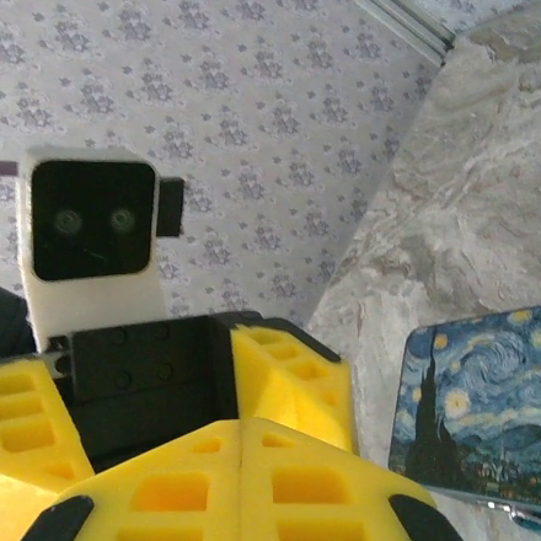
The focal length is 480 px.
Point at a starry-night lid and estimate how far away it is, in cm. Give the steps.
Position in the image: (510, 413)
Edge pixels: (507, 312), (507, 499)
Apparent size = 499 - 312 = 187 px
Real size ~ 12.4 cm
Distance = focal length * real size / apparent size = 480 * 12.4 / 187 = 31.8 cm
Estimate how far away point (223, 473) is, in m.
0.069
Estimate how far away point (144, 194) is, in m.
0.168
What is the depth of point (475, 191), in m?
0.543
